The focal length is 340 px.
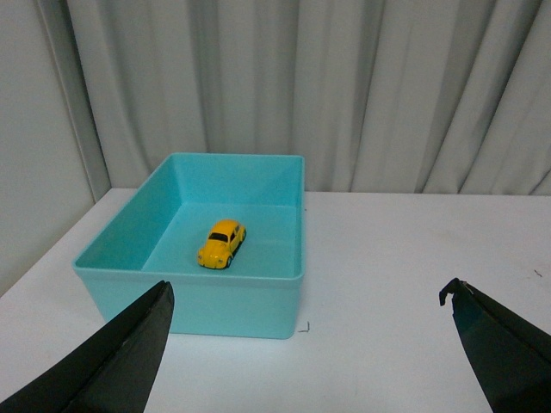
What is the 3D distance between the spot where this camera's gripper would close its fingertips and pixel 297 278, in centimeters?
22.9

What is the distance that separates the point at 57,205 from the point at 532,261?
0.76 metres

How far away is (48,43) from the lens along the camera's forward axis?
0.52m

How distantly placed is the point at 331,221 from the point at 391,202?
0.484ft

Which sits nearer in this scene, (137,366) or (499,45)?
(137,366)

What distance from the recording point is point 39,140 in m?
0.51

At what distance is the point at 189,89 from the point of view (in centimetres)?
56.6

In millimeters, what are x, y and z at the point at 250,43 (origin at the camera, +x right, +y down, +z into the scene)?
(-38, -263, 535)

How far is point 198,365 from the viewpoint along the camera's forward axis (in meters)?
0.36

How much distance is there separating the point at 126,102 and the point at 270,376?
495mm

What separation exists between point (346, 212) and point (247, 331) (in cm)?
34.0

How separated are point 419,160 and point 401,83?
148mm

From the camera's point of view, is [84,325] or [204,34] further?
[204,34]

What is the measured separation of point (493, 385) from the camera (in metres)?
0.08

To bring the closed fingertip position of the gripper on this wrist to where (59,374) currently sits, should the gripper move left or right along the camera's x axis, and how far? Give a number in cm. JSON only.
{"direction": "left", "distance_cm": 5.0}

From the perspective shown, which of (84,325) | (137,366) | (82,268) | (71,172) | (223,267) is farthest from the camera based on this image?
(71,172)

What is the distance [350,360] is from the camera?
371 millimetres

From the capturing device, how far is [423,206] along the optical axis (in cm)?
67.8

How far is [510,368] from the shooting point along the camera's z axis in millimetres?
78

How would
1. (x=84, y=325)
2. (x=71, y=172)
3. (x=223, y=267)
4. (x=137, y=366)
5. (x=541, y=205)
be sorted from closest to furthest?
(x=137, y=366)
(x=84, y=325)
(x=223, y=267)
(x=71, y=172)
(x=541, y=205)

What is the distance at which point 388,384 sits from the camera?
1.139 feet

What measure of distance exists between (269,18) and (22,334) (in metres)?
0.54

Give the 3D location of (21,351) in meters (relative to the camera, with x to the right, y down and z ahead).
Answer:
(-0.282, 0.156, 0.379)

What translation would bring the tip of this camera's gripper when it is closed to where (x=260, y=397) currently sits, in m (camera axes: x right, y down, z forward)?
(-0.023, 0.161, 0.233)

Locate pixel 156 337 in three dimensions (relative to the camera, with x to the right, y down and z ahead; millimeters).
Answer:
(-31, 33, 89)

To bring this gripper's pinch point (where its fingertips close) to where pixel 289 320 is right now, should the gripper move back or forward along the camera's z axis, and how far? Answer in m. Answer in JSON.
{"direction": "forward", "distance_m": 0.269}

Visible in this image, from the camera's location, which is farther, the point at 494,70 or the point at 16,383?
the point at 494,70
